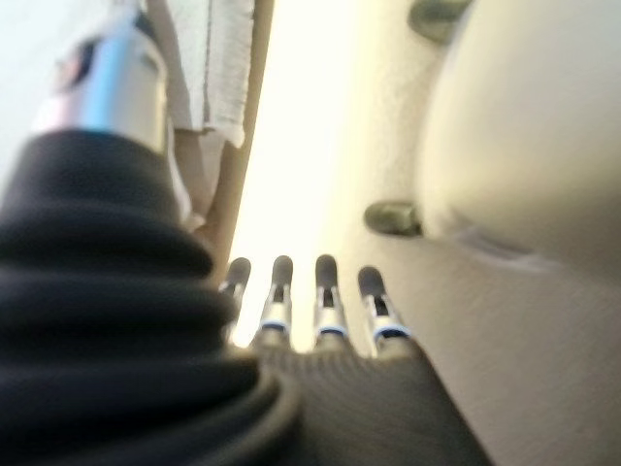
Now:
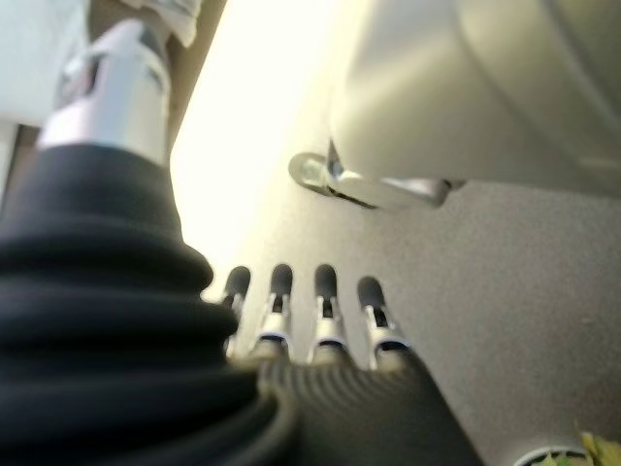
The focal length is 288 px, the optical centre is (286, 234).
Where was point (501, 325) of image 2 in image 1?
[603, 351]
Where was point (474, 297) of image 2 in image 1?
[566, 327]
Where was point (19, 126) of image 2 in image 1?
hidden
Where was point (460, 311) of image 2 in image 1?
[555, 344]
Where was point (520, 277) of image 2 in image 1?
[606, 295]
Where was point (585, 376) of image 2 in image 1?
out of view
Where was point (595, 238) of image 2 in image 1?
out of view
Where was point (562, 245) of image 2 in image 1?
out of view
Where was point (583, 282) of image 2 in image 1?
out of view
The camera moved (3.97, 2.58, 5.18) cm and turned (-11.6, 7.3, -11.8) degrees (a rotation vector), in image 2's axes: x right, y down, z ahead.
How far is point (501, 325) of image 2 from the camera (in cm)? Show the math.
In image 1: (603, 351)
Lens distortion: too large to triangulate
Depth by eye ~ 53.8 cm
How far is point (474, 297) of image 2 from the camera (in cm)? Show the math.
In image 1: (566, 327)
Lens distortion: small
With the camera's turn undone = (566, 327) rotated by (11.6, -7.3, 11.8) degrees = (475, 303)
Parallax in y = 303 - 297 = 6 px, too small to triangulate
Depth by eye ~ 53.6 cm
